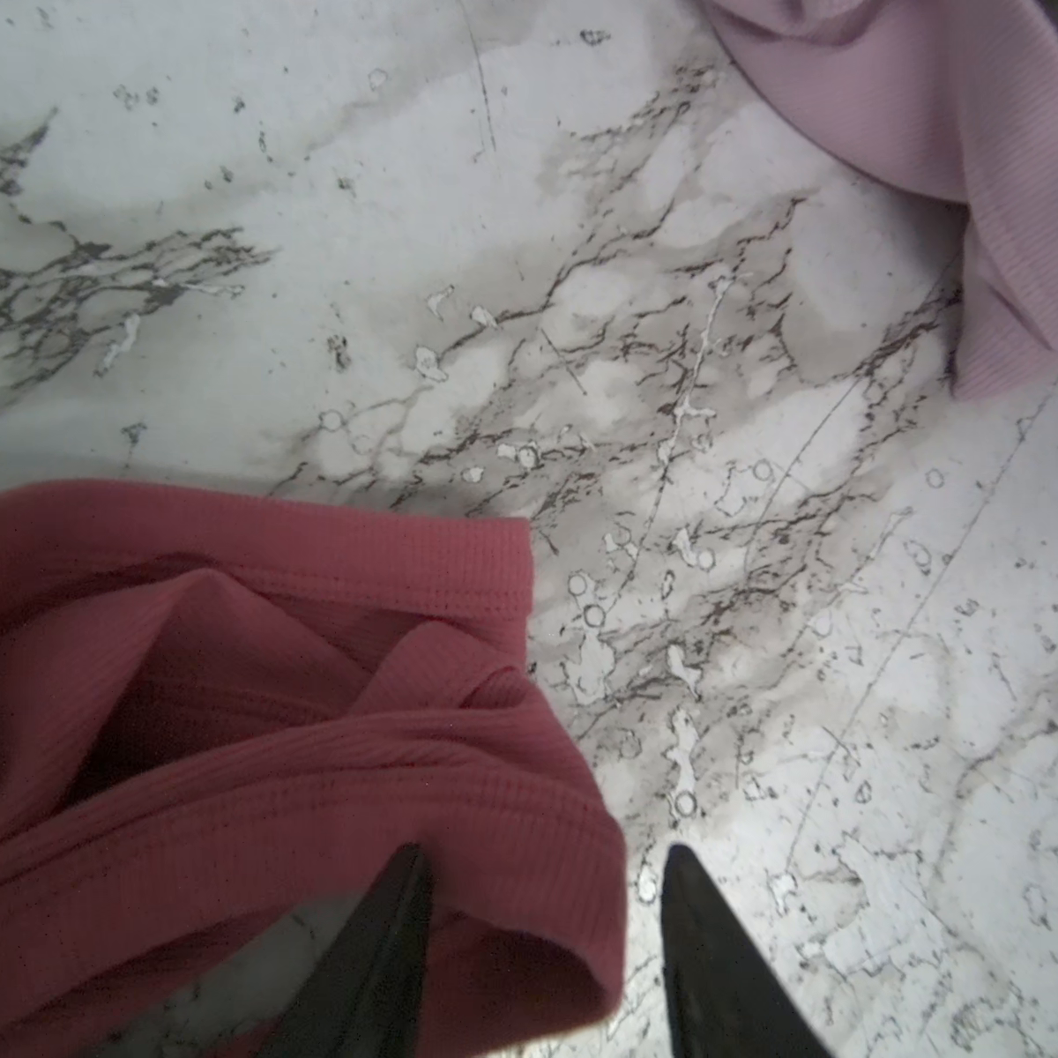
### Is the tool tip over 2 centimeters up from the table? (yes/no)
Yes.

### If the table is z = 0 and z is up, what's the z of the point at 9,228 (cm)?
0.0 centimeters.

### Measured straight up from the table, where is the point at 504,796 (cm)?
4.9 centimeters.

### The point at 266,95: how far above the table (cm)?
0.0 centimeters.

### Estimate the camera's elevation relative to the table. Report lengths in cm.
14.1 centimeters.

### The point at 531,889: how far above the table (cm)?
5.3 centimeters.

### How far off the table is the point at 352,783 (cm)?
4.0 centimeters.

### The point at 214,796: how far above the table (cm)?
3.6 centimeters.

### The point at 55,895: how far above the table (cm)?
3.3 centimeters.

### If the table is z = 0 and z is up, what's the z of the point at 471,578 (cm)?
2.0 centimeters.

